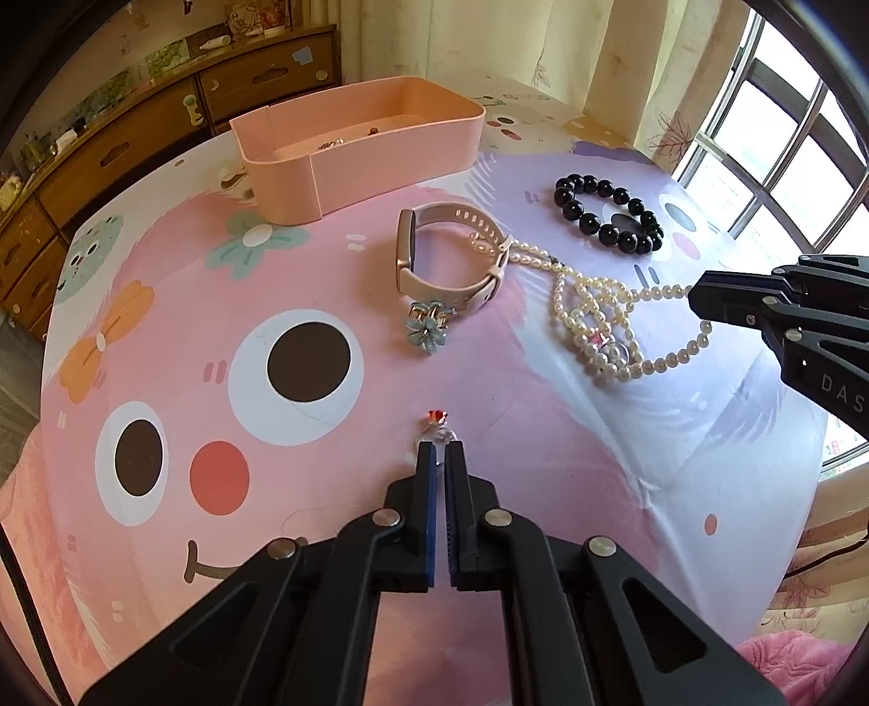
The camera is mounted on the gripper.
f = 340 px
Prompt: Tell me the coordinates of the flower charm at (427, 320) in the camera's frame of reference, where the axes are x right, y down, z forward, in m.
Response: -0.002, -0.021, 0.145

